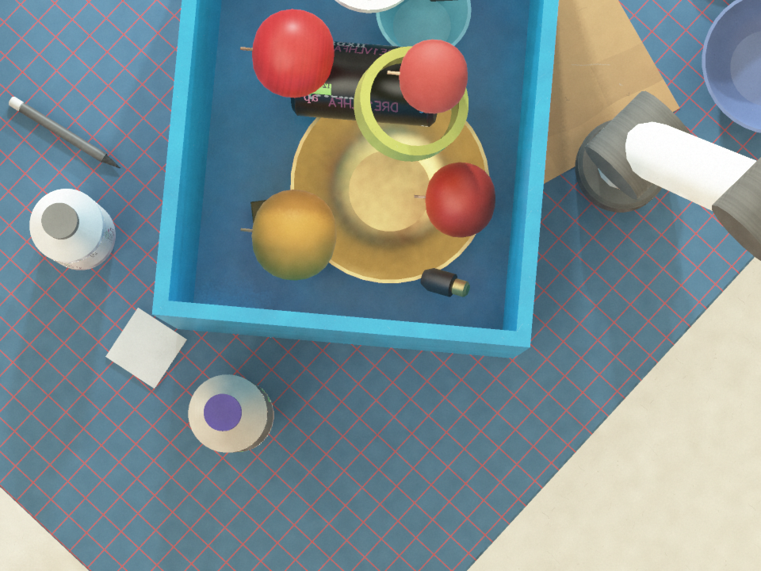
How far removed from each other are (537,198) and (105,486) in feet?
1.601

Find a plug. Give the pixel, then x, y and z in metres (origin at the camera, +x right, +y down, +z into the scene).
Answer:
[444, 283], at (0.055, -0.002, 1.864)

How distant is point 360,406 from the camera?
1936mm

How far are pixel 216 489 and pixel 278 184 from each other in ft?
0.910

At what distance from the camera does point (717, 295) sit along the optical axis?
1.944m

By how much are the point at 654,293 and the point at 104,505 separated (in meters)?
0.525

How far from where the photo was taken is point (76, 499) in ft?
6.334

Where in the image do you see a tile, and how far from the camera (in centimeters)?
(146, 348), 193.7 centimeters

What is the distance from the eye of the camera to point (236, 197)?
1.946m

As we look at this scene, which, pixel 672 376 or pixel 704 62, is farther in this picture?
pixel 672 376

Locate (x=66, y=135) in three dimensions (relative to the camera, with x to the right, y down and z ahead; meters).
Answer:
(-0.281, -0.134, 1.945)

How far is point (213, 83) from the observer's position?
6.401 feet

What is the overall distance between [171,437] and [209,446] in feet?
0.462

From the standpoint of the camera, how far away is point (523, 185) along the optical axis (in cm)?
180.0

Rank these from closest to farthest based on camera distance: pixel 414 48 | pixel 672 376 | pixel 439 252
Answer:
pixel 414 48
pixel 439 252
pixel 672 376

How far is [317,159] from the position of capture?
6.307ft

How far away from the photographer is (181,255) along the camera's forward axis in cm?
180.0

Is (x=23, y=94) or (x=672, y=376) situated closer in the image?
(x=23, y=94)

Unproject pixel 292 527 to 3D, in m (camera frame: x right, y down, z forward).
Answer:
(-0.078, 0.215, 1.929)
